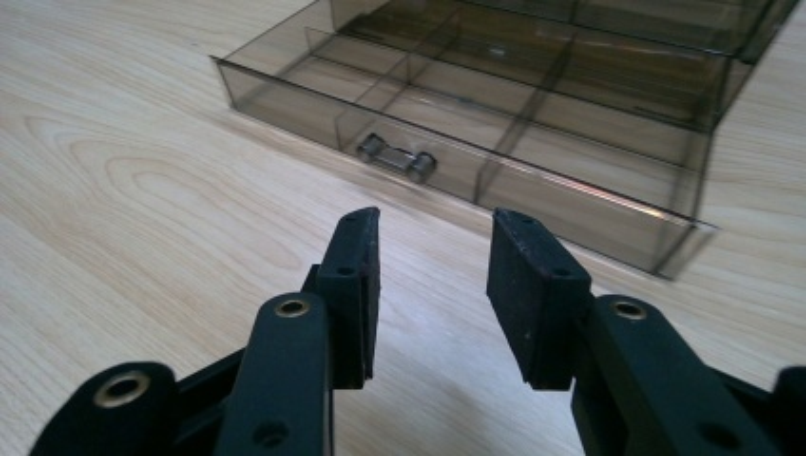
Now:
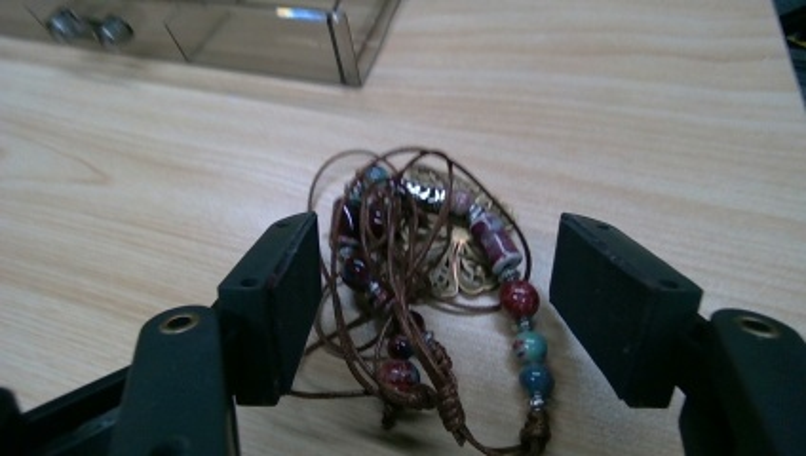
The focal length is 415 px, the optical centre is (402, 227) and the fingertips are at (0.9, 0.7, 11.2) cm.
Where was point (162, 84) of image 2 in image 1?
[450, 221]
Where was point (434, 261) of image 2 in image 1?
out of view
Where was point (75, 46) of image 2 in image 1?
[359, 159]
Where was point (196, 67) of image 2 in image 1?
[483, 210]
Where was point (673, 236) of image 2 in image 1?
out of view
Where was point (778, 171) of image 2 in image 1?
out of view
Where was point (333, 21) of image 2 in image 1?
[698, 229]
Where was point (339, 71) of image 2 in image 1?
[657, 261]
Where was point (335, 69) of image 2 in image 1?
[650, 257]
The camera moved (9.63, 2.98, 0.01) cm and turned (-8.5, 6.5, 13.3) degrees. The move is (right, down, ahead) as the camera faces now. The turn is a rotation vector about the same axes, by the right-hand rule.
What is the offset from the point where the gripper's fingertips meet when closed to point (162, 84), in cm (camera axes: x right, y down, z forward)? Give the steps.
Match in image 1: (450, 221)
Lens distortion: small
With the camera's turn undone = (450, 221) rotated by (8.5, -6.5, -13.3) degrees = (394, 154)
Shift in x = 394 - 162 = 232 px
Pixels from centre = 394 - 402 = -8 px
Depth = (focal length · move right - pixels from centre · move ahead) / shift = (415 · 9.63 - (-8) · 0.01) / 232 = (3996.45 - (-0.08)) / 232 = 3996.53 / 232 = 17.2 cm
Right of the camera = (x - centre x) · depth / focal length = (162 - 402) · 17.2 / 415 = -9.9 cm
Down from the camera = (y - centre y) · depth / focal length = (84 - 227) · 17.2 / 415 = -5.9 cm
From the fingertips = (right, down, depth) - fingertips = (-9.9, -5.9, 17.2) - (0.9, 0.7, 11.2) = (-10.8, -6.6, 6.0) cm
Between the fingers? no
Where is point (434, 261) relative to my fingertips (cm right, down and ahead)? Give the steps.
Match in image 1: out of view, so can't triangulate
Estimated depth ≈ 11.8 cm
Right of the camera = (x - centre x) · depth / focal length = (434 - 402) · 11.8 / 415 = 0.9 cm
Down from the camera = (y - centre y) · depth / focal length = (261 - 227) · 11.8 / 415 = 1.0 cm
From the fingertips = (right, down, depth) - fingertips = (0.9, 1.0, 11.8) - (0.9, 0.7, 11.2) = (0.0, 0.3, 0.6) cm
Between the fingers? yes
